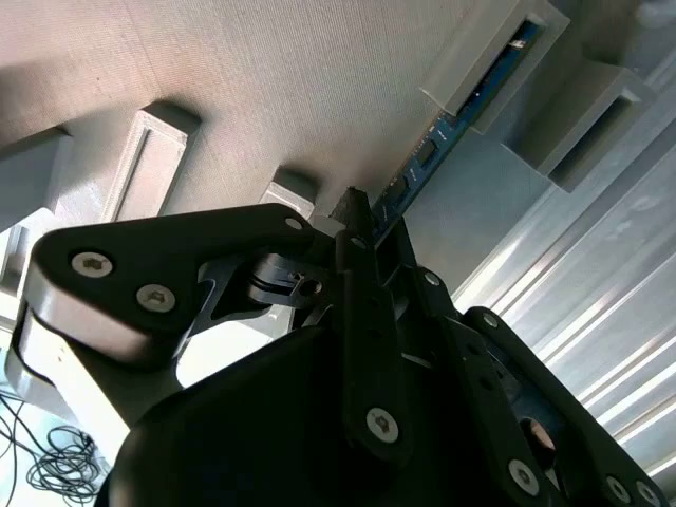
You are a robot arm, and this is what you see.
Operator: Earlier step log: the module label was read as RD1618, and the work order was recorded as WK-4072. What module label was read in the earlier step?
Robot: The module label was read as RD1618.
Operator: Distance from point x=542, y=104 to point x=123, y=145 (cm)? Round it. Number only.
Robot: 15
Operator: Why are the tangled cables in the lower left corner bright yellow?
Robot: They are not yellow; they are dark.
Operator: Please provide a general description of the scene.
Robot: A black mechanical gripper with silver screws fills the lower part of the view and appears to hold a narrow circuit board beside a slotted grey holder. Other grey blocks rest on a pale, textured surface, and a shiny ridged surface lies to the right. Tangled dark cables are visible at the lower left.
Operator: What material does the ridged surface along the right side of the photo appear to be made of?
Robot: It appears to be made of shiny, silver-coloured metal.
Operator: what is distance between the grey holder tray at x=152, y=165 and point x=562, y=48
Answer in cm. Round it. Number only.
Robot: 14
